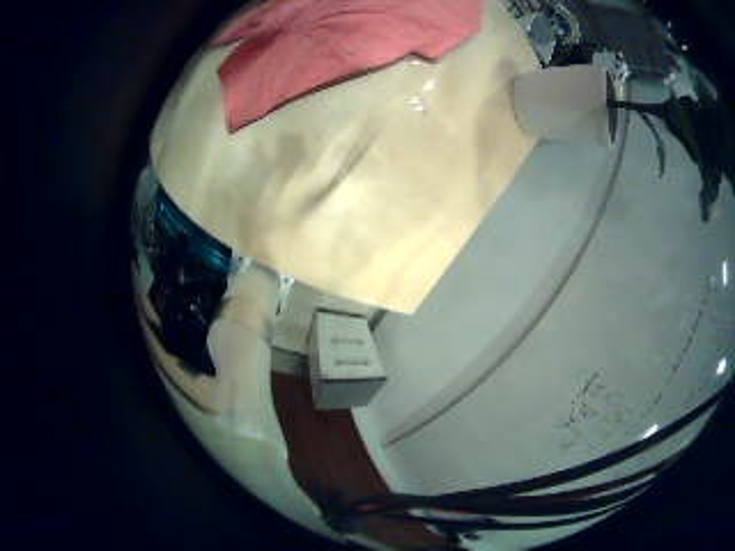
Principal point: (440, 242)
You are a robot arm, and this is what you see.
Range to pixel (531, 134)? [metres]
Approximately 0.346 metres.
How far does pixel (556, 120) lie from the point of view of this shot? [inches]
Looks like 10.0 inches.
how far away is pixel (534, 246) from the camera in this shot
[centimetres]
Roughly 72.8 centimetres from the viewpoint.
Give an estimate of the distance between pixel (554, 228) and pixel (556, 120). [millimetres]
It's about 556 millimetres.
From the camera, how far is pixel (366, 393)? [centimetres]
Estimated at 81.1 centimetres.
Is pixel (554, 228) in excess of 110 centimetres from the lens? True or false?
false
